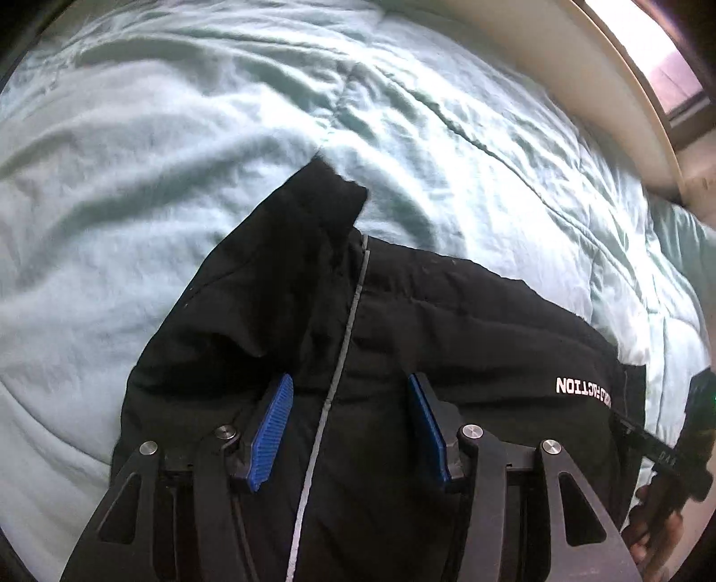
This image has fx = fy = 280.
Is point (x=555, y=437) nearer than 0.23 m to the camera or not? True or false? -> True
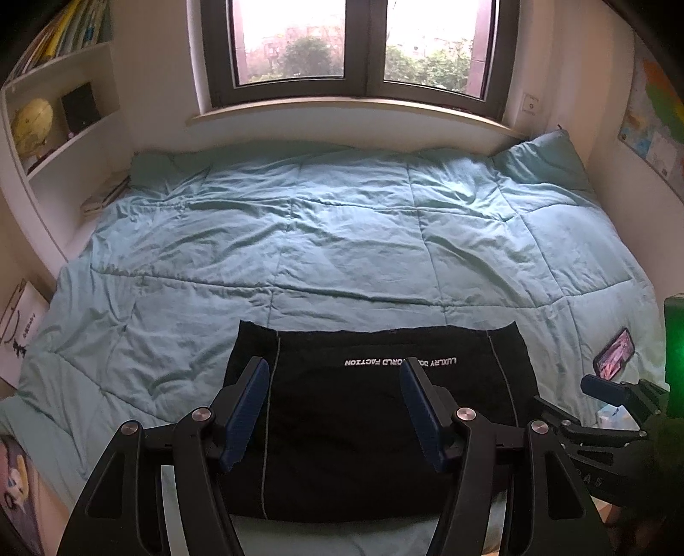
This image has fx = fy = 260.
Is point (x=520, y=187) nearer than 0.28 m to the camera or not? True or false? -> False
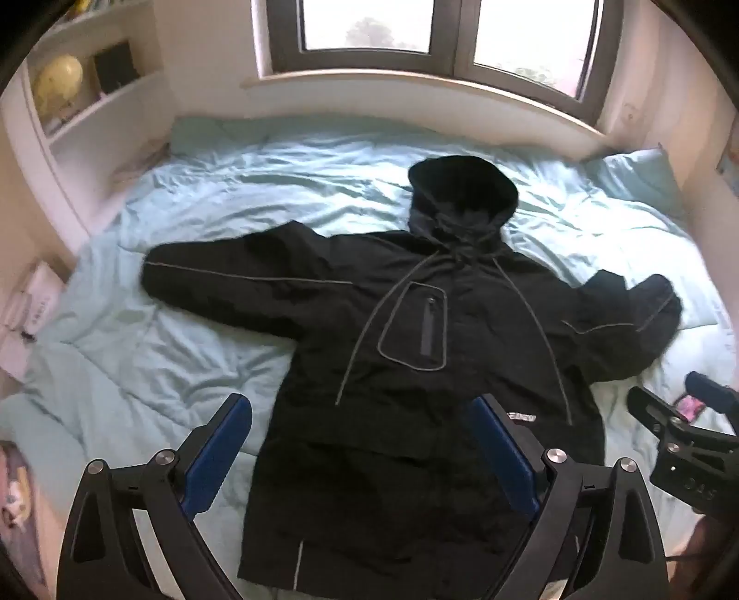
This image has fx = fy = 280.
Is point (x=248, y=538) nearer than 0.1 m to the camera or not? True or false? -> False
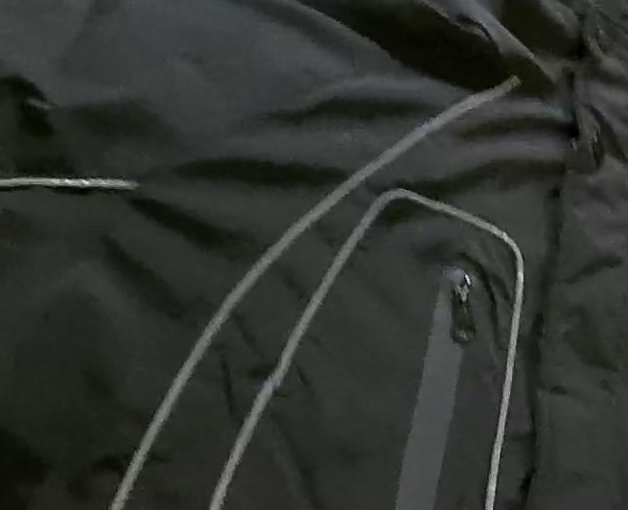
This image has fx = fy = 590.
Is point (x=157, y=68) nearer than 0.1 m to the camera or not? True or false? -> False
